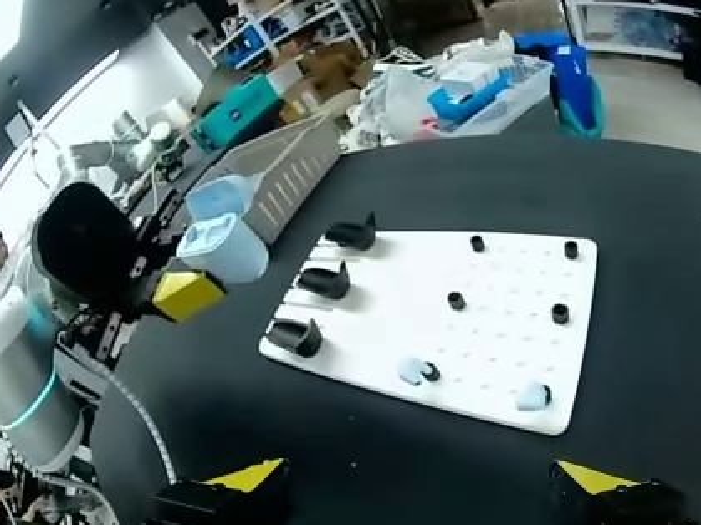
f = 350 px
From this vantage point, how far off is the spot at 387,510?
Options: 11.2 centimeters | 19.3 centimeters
19.3 centimeters
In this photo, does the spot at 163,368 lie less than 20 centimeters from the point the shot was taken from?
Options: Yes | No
No
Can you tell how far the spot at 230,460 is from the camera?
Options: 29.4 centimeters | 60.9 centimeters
29.4 centimeters
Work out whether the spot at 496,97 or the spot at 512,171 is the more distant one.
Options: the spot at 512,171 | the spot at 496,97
the spot at 496,97
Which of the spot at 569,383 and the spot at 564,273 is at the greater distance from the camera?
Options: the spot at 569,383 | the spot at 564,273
the spot at 564,273
